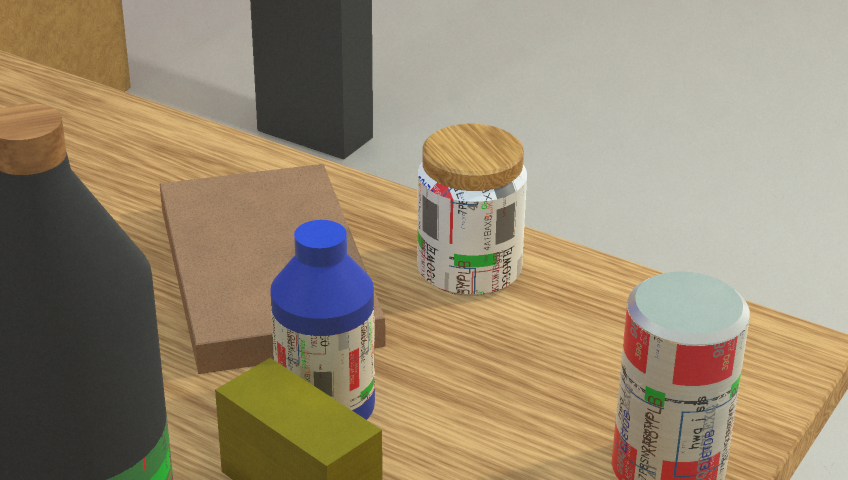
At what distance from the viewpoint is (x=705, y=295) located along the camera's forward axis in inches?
33.84

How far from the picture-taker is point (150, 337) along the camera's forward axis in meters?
0.676

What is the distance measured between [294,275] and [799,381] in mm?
331

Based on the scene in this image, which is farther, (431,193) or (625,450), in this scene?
(431,193)

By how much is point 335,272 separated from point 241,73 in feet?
6.055

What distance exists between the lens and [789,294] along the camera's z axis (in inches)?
85.38

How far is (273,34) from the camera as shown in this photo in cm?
241.2

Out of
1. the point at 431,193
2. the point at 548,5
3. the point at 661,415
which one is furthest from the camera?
the point at 548,5

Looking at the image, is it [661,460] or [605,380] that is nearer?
[661,460]

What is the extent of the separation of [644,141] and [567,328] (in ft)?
4.984

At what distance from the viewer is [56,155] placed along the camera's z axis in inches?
24.72

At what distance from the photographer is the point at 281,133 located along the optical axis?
2.503 m

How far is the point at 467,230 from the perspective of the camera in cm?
103.2

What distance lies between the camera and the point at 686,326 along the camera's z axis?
32.90 inches

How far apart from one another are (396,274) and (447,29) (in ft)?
5.949

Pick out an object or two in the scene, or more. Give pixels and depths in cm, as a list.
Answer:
- can (679, 378): 84.3 cm
- block (291, 430): 85.5 cm

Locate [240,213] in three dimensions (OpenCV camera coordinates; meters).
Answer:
(-0.129, -0.019, 1.107)

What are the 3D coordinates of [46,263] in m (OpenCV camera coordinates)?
(-0.151, 0.009, 0.632)
